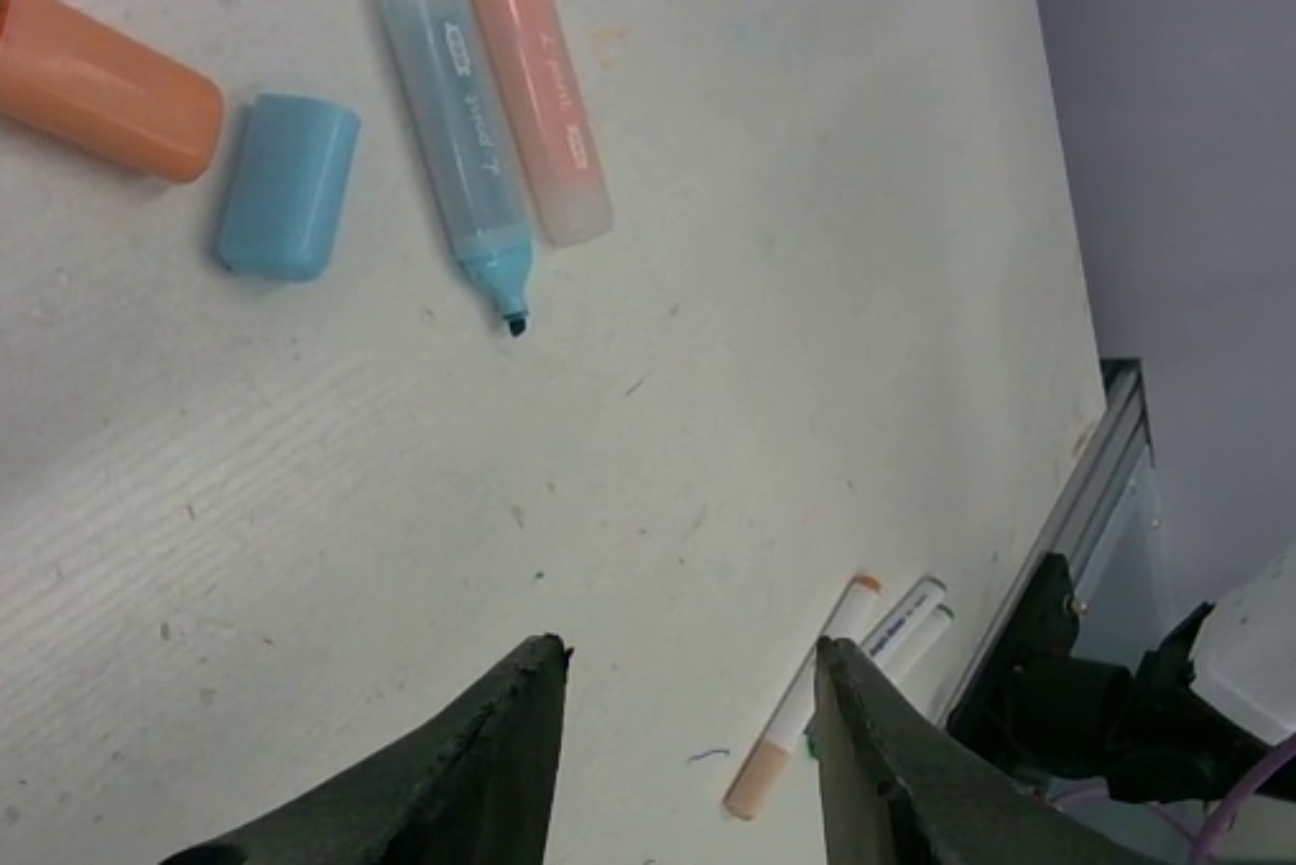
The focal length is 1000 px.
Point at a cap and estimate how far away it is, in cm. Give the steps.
Position in the image: (287, 195)
Opposite edges: (266, 277), (309, 98)
Apparent size = √((309 - 266)² + (277 - 98)²) = 184 px
Actual size ≈ 4.1 cm
Distance = focal length × actual size / apparent size = 1000 × 4.1 / 184 = 22.3 cm
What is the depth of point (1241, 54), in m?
0.579
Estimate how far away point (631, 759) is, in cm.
34.5
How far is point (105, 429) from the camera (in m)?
0.208
